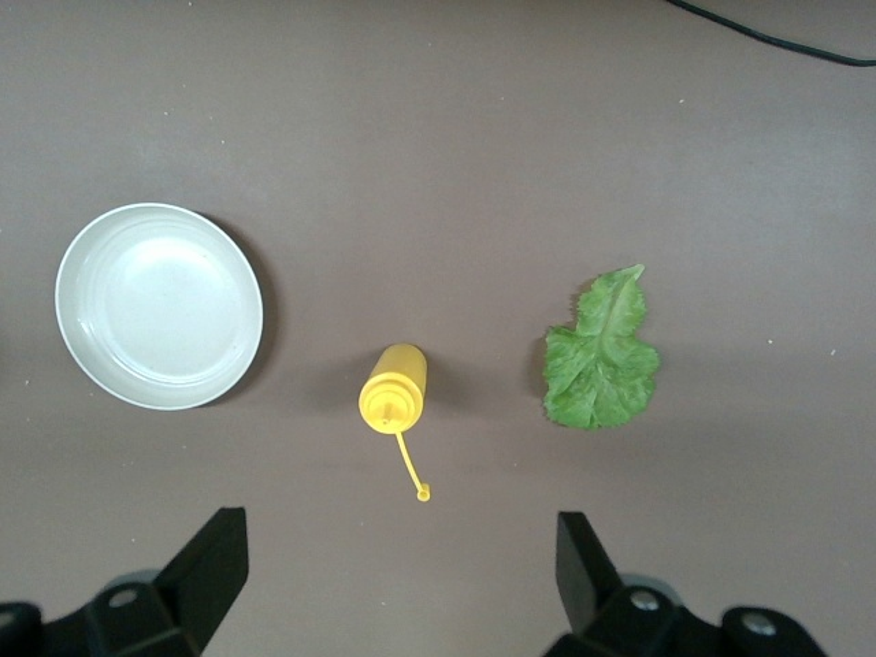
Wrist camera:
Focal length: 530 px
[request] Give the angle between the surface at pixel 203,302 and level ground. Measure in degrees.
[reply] Around 1°.
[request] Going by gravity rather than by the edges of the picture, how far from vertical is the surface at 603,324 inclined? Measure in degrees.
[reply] Around 76°.
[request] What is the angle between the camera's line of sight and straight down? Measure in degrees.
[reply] Around 9°.
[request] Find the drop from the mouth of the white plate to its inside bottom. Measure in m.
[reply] Around 0.020 m.
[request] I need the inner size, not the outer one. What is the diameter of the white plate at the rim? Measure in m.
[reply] Around 0.188 m.
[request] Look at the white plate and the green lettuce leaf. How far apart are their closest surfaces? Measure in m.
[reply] Around 0.275 m.
